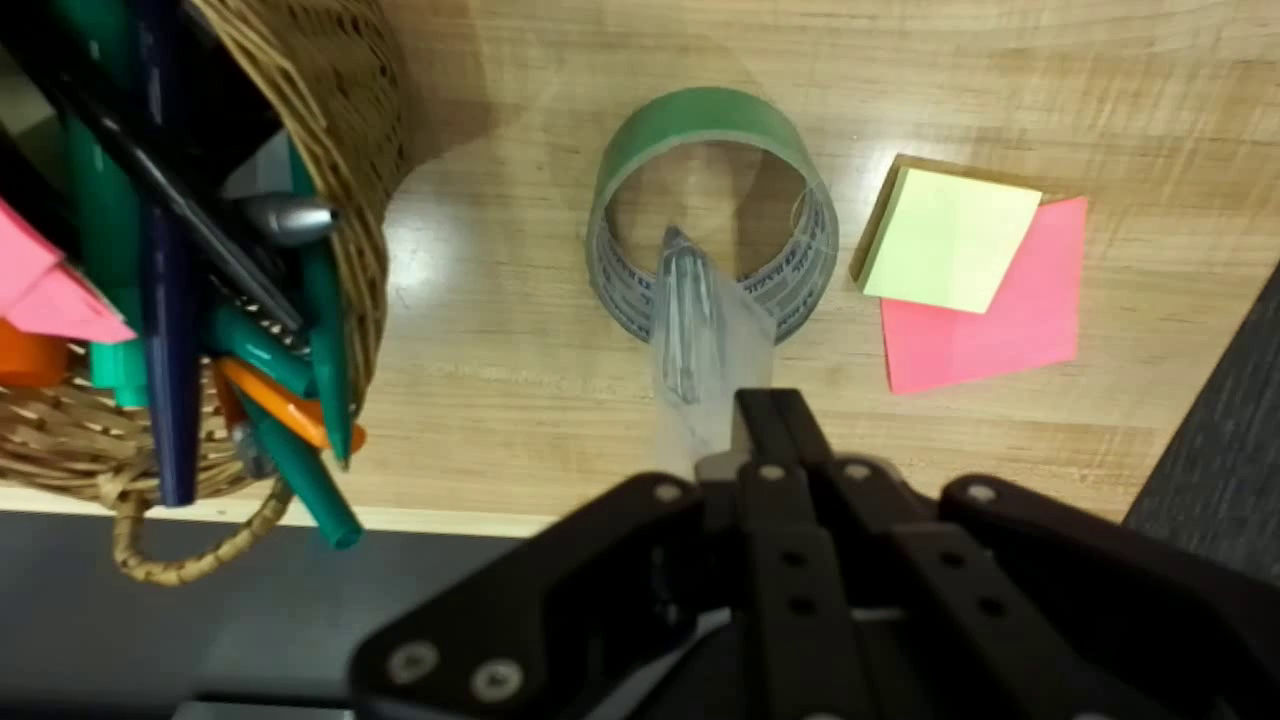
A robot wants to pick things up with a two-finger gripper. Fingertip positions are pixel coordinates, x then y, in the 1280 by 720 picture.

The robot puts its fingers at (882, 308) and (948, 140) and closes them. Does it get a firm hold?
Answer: Yes

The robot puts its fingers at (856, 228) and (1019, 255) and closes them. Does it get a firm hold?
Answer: Yes

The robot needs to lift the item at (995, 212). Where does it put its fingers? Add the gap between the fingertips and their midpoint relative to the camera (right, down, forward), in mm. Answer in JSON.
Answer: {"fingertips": [[904, 318], [979, 137]], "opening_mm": 76, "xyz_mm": [114, -48, 281]}

